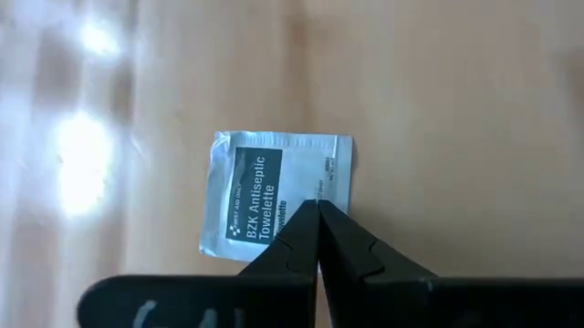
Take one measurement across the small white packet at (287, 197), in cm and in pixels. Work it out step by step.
True size ≈ 5.0 cm
Endpoints: (207, 193), (349, 201)
Size in the image = √((349 - 207)² + (201 - 193)²) = 142 px
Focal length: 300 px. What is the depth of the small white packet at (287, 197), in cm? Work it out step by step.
Distance from the camera = focal length · true size / size in the image = 300 · 5.0 / 142 = 10.6 cm
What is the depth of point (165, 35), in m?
0.137
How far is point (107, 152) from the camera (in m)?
0.138
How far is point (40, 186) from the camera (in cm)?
14.8
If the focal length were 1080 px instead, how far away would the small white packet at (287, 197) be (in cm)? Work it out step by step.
Distance from the camera = focal length · true size / size in the image = 1080 · 5.0 / 142 = 38.0 cm
